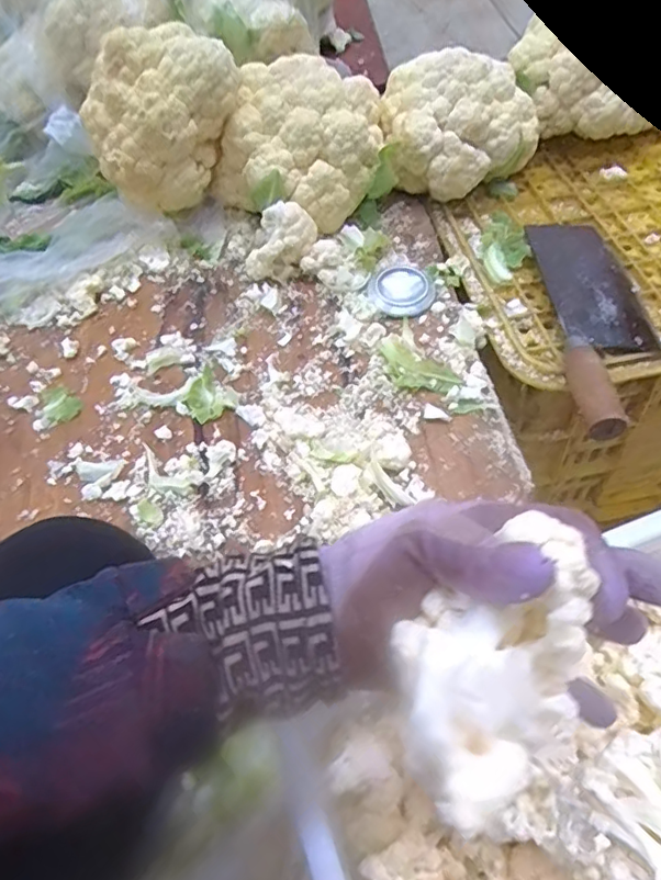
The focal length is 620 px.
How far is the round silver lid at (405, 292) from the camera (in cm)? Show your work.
Edge pixels: (367, 292), (435, 292)
Real span ≈ 6.5 cm
Span in the image = 435 - 367 = 68 px
Depth = focal length · real span / span in the image = 620 · 6.5 / 68 = 59.3 cm
